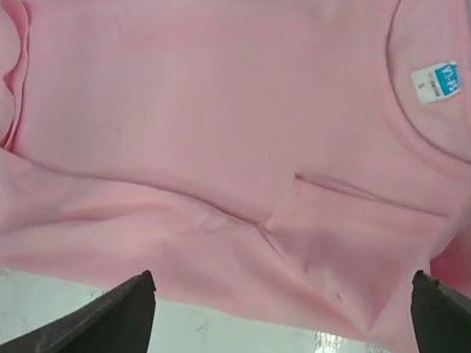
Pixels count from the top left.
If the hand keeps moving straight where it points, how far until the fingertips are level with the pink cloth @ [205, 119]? about 24.0 cm
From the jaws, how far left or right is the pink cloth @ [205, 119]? left: 6.5 cm
